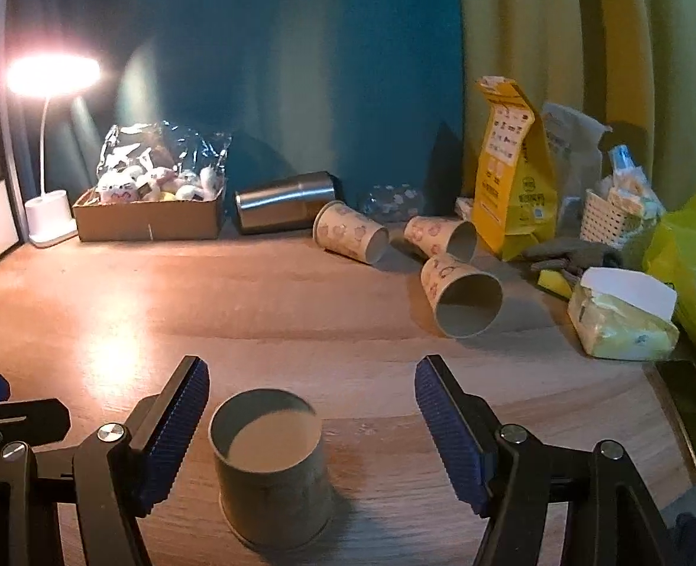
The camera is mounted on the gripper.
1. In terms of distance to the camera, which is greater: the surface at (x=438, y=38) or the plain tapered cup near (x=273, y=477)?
the surface at (x=438, y=38)
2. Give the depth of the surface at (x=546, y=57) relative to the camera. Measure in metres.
0.506 m
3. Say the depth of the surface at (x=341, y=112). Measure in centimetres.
56.8 cm
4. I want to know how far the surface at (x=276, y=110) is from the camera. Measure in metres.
0.569 m
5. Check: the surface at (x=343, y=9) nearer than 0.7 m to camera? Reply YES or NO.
YES
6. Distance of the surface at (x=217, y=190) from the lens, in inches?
21.8 in
